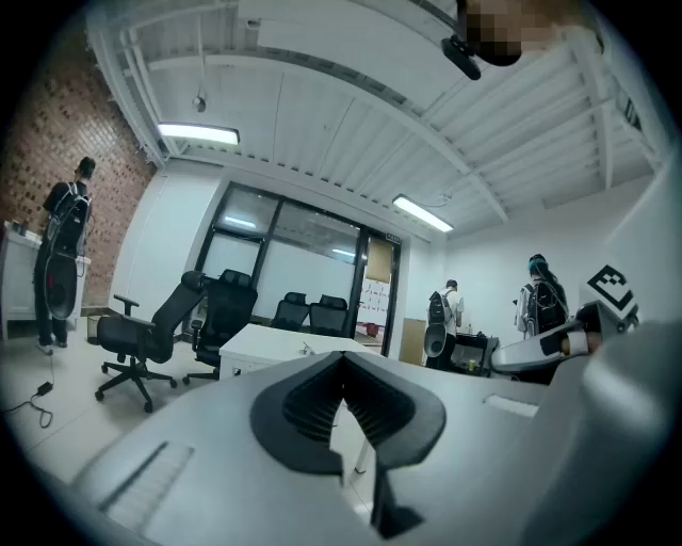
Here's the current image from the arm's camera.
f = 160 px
Operator: the depth at the point at column 320, row 147?
A. 1.7 m B. 0.9 m
Robot: A.
Operator: the depth at the point at column 337, row 220?
A. 3.9 m B. 2.7 m
Robot: B.
Operator: the depth at the point at column 212, row 341?
A. 1.8 m B. 0.7 m C. 1.1 m D. 2.8 m
Robot: C.
Operator: the depth at the point at column 287, row 310?
A. 2.0 m B. 3.7 m
Robot: A.
Operator: the depth at the point at column 451, row 295?
A. 1.9 m B. 8.3 m C. 0.9 m D. 3.9 m
Robot: A.
